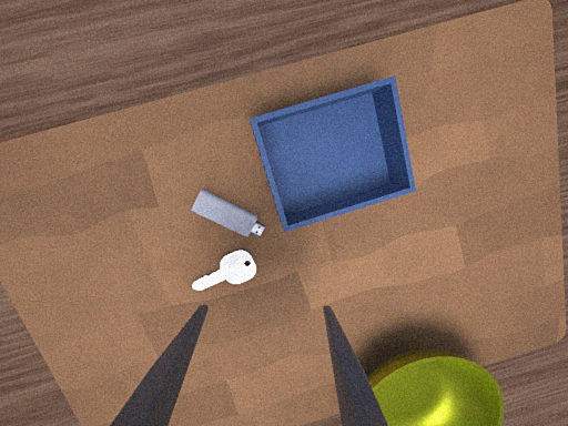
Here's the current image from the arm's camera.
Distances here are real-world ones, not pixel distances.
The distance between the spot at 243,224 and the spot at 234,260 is 1.0 inches.
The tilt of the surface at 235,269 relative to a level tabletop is 0 deg.
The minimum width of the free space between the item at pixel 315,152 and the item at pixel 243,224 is 0.4 inches.
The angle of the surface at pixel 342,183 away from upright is 90 deg.
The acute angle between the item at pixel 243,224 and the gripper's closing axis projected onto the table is 28 deg.
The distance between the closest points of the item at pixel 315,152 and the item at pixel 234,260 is 1.1 inches.
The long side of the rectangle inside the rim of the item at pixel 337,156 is 2.8 inches.
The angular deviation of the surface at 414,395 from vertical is 90 deg.
